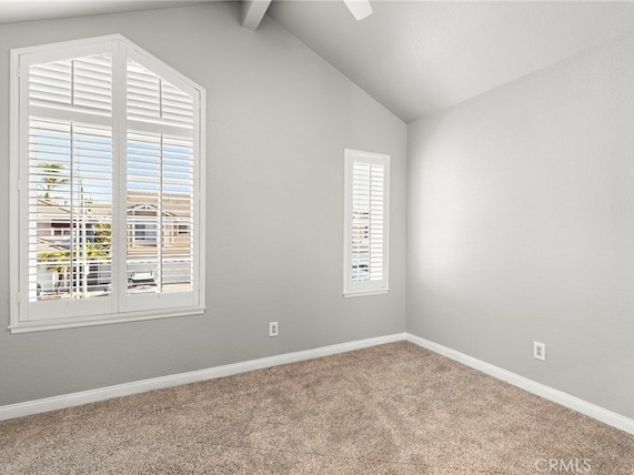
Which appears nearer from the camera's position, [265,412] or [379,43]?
[265,412]

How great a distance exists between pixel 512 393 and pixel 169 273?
2.75 meters

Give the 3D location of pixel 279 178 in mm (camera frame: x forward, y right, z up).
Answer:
(3208, -340, 537)

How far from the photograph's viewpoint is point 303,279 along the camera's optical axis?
335cm

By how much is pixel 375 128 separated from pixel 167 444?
3.22 metres

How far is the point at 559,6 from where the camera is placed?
2.11 m

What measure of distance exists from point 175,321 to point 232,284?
0.52 meters

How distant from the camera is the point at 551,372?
8.30ft

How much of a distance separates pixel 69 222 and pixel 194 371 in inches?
56.5

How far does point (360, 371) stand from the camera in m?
3.07

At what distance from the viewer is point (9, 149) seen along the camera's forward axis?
227 centimetres

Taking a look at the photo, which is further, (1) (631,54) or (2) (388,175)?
(2) (388,175)

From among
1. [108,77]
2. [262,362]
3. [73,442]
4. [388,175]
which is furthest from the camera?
[388,175]

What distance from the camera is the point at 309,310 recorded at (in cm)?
338

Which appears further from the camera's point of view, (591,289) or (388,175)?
(388,175)

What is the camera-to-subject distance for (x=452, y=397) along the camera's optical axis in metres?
2.58

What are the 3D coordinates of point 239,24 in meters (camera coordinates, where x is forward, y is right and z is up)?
(3.02, -0.66, 1.80)

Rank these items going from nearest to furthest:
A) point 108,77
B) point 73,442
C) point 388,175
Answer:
point 73,442 < point 108,77 < point 388,175

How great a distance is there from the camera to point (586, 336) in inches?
91.6

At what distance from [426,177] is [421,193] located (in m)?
0.18

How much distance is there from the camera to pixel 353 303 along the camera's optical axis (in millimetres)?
3635

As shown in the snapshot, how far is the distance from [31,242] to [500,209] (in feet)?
11.2

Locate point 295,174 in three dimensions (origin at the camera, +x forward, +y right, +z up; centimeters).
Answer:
(329, -19, 58)
